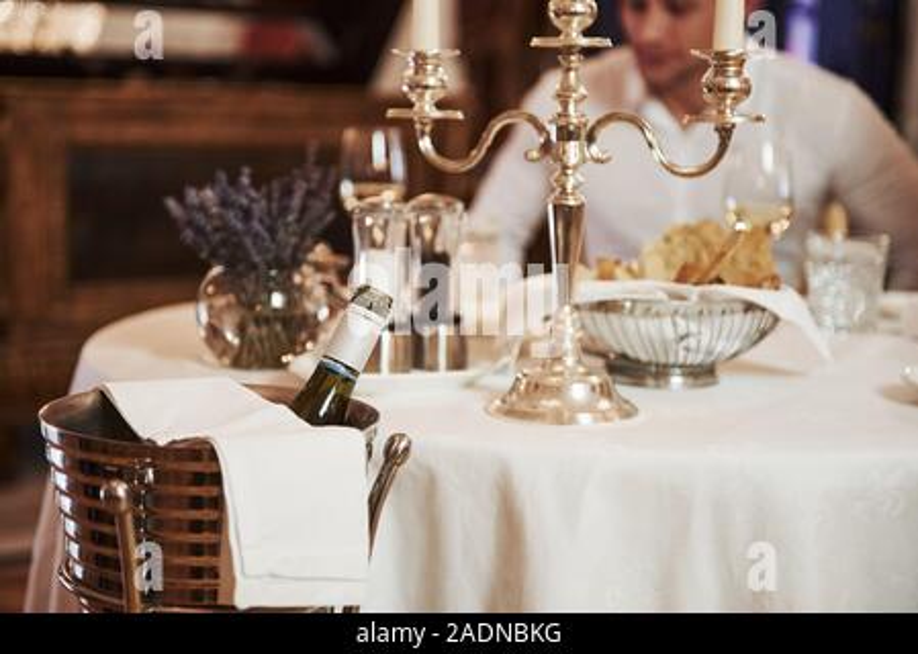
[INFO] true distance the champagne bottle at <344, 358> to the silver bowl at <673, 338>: 0.42 m
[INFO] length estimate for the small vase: 0.15 m
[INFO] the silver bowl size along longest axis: 0.19 m
